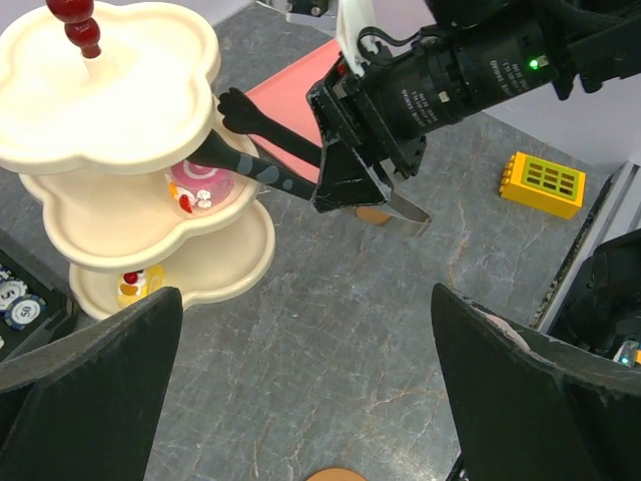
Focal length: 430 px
> If the gripper moves 20 in straight forward, do its fingertips overshoot the position level with the bottom tier?
yep
> Does the yellow toy pastry need moving right or left to be centred horizontally in the frame?
right
> In the camera view, which horizontal direction from the bottom tier is the gripper in?
right
